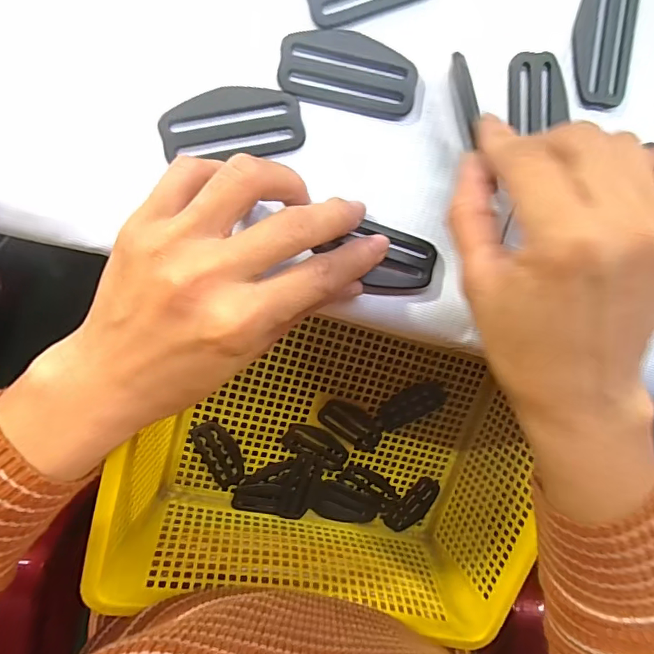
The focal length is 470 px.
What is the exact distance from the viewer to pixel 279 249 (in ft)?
0.571

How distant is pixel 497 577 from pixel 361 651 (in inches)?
7.25

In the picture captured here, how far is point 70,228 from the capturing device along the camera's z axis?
0.218 metres

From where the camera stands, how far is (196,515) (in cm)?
38.0

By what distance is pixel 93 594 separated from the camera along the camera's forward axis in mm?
292

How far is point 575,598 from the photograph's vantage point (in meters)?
0.224

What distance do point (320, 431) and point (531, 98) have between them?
0.930 feet

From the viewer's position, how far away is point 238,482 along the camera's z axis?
39.9 centimetres

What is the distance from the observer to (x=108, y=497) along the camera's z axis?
0.279m

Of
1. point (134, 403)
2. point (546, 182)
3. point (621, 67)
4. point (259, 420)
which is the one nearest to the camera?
point (546, 182)

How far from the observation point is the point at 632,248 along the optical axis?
0.480 ft

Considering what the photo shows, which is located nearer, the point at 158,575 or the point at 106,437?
the point at 106,437

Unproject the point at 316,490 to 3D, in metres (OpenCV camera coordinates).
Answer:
(-0.009, 0.143, 0.406)

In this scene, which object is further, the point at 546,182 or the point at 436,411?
the point at 436,411

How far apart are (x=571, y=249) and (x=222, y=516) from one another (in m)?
0.340

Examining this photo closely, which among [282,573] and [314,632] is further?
[282,573]

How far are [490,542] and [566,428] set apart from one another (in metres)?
0.244

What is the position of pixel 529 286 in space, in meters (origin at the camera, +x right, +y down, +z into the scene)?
(0.070, -0.014, 0.160)

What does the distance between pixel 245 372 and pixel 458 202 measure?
23.5 centimetres

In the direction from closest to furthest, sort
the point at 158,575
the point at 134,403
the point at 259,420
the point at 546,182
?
1. the point at 546,182
2. the point at 134,403
3. the point at 158,575
4. the point at 259,420

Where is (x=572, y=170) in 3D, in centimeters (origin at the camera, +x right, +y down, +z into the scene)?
(8.5, -5.4, 16.3)

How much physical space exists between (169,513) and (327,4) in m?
0.352

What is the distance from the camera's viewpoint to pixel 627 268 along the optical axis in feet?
0.491
